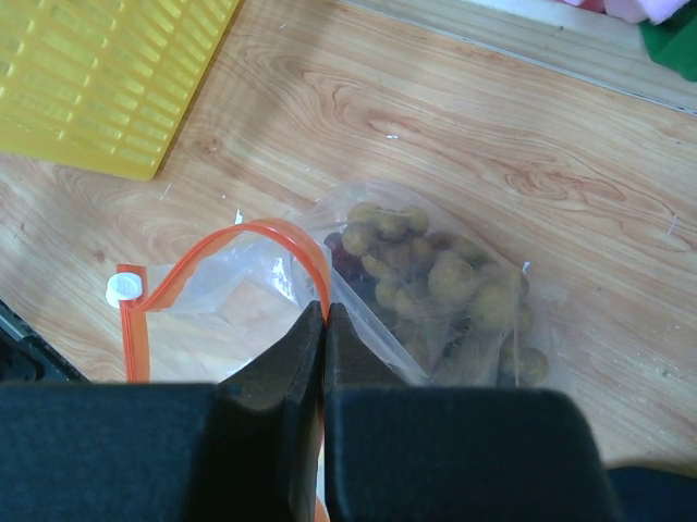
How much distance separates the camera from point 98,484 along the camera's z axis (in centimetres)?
2.9

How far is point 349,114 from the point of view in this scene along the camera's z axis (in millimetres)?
375

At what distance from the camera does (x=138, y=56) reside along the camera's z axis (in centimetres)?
34.5

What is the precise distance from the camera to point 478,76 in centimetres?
34.1

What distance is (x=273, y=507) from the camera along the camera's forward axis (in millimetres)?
61

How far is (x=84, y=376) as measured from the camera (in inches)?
17.57

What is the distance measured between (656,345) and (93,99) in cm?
45.0

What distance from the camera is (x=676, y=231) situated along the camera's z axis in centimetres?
28.6

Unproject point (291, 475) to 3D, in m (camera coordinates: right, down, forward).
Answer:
(-0.007, 0.030, 0.058)

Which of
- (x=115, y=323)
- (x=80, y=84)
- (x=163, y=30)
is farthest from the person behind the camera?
(x=115, y=323)

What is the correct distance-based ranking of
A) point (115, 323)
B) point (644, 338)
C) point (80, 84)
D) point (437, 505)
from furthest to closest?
point (115, 323) > point (80, 84) > point (644, 338) > point (437, 505)

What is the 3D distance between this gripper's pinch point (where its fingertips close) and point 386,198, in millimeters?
221

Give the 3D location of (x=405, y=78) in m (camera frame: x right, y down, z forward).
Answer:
(0.052, -0.154, 0.361)

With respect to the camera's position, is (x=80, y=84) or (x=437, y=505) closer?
(x=437, y=505)

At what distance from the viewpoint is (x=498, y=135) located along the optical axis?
0.33m

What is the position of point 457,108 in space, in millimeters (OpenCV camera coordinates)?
(92, -122, 344)

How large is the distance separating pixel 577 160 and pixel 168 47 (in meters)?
0.35

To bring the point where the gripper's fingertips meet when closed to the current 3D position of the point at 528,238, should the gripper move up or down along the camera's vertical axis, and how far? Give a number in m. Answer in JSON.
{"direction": "up", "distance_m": 0.034}

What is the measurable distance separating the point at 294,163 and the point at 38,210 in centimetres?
33.0

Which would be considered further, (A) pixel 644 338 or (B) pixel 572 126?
(B) pixel 572 126

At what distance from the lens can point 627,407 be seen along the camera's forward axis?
0.931 feet

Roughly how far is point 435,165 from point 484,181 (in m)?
0.04

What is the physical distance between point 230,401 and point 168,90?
41.8 centimetres

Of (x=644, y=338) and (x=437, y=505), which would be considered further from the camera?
(x=644, y=338)

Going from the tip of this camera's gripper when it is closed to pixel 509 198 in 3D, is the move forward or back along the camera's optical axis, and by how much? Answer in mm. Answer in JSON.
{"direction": "forward", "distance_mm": 175}

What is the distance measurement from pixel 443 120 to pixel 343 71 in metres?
0.10

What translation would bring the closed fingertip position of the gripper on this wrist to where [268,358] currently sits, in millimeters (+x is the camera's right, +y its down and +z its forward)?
(-10, 2, -56)
